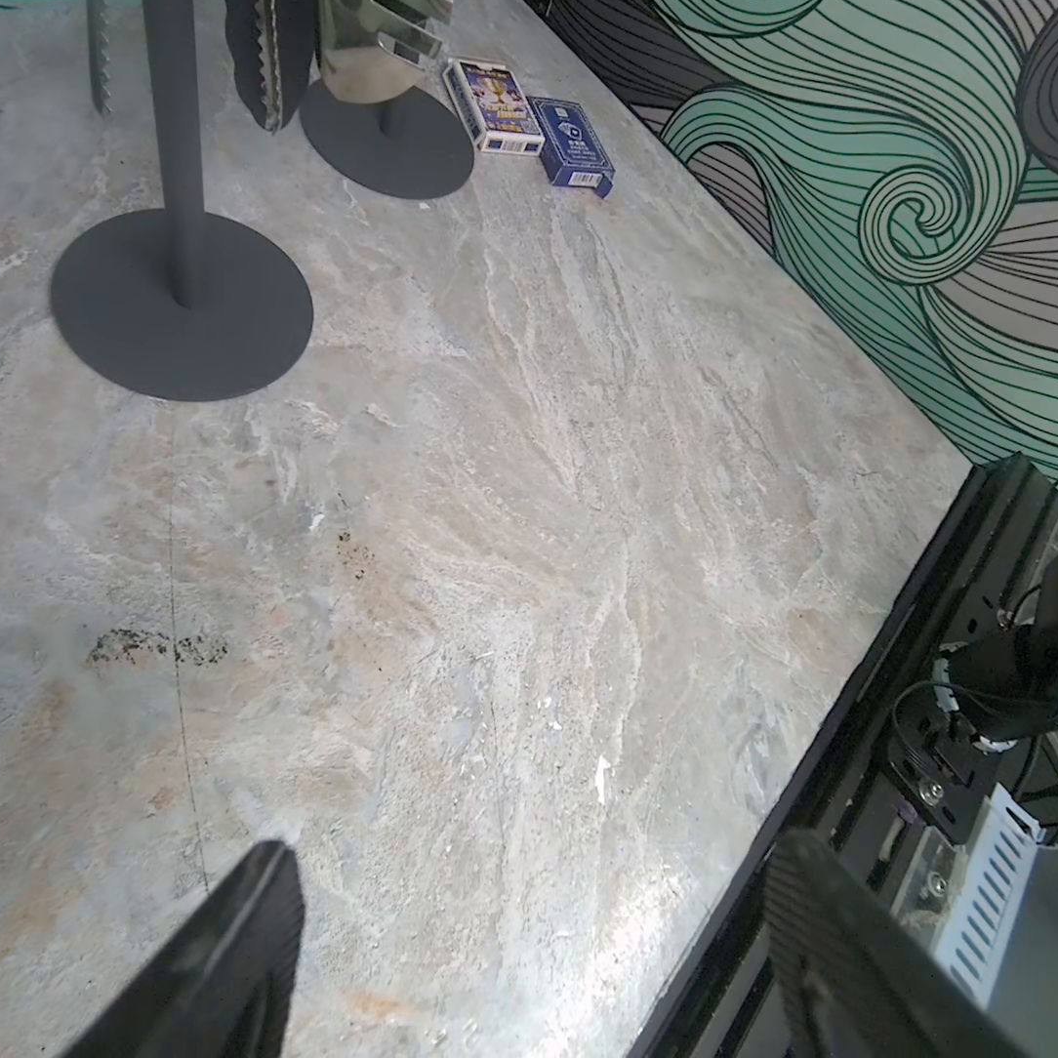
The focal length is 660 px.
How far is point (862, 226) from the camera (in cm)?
67.7
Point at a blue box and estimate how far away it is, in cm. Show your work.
Pixel: (576, 161)
Endpoints: (540, 97), (590, 189)
Size in the image = √((590 − 540)² + (189 − 97)²) = 105 px
Physical size ≈ 10.4 cm
Depth = focal length × physical size / size in the image = 660 × 10.4 / 105 = 65.4 cm
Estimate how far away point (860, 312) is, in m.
0.715
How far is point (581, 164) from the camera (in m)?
0.601
